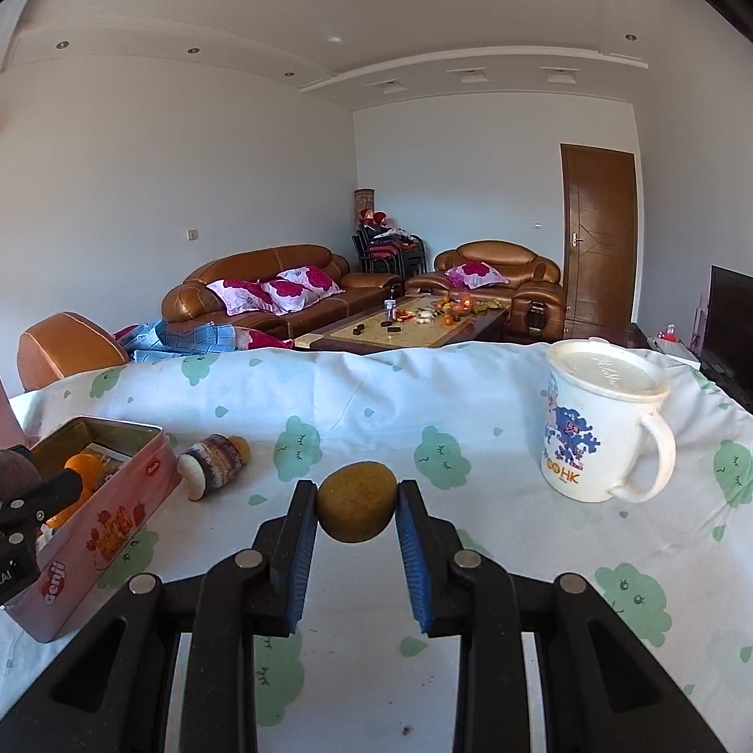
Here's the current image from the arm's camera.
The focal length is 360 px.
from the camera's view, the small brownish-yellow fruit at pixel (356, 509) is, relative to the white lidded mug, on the left.
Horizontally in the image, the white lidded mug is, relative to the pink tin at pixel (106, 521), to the right.
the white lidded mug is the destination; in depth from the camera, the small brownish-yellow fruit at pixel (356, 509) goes farther
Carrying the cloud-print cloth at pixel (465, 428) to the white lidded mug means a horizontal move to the right in the frame.
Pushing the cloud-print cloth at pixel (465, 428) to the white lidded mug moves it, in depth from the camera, closer
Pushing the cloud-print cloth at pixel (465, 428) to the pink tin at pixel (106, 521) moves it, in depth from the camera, closer
